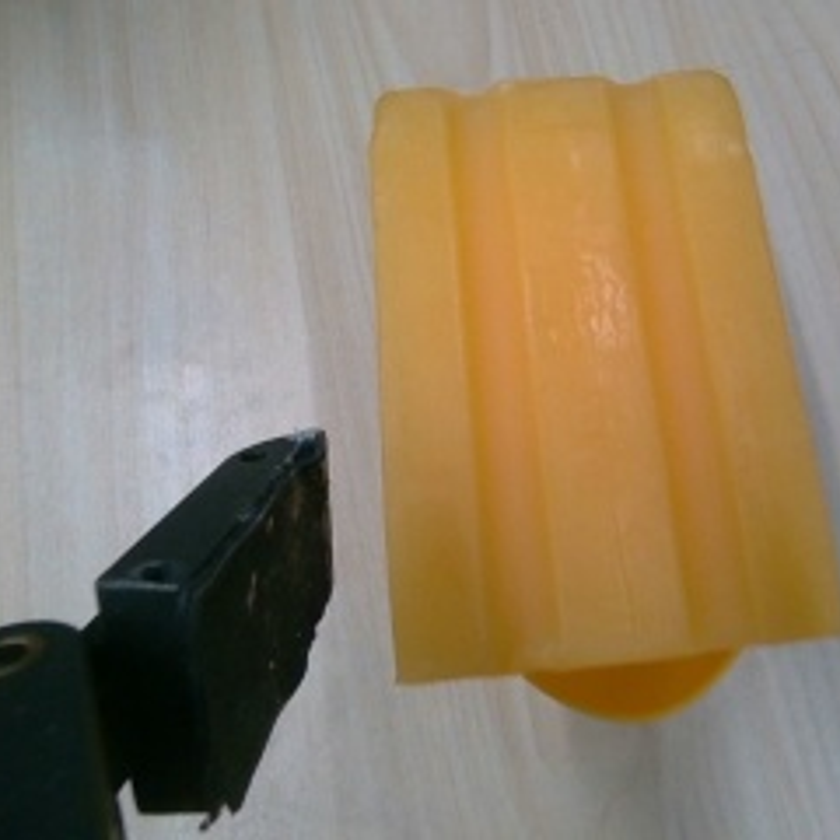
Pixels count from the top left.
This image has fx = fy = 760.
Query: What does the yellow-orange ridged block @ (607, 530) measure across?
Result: approx. 6.9 centimetres
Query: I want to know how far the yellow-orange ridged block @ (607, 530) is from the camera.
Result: approx. 11.9 centimetres
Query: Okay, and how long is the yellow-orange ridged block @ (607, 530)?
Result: approx. 11.7 centimetres
